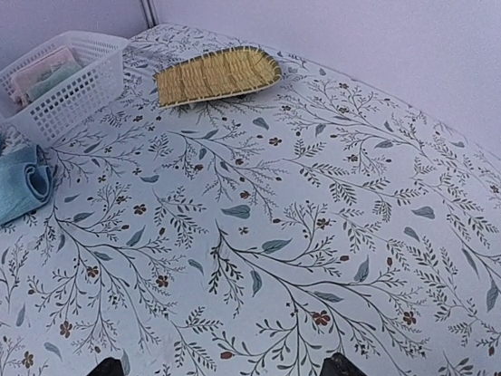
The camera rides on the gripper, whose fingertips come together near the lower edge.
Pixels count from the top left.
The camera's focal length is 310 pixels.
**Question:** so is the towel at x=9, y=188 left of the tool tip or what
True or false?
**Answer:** true

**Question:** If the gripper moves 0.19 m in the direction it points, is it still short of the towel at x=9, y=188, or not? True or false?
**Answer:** true

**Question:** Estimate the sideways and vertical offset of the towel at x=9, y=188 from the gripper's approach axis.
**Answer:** left by 0.303 m and down by 0.037 m

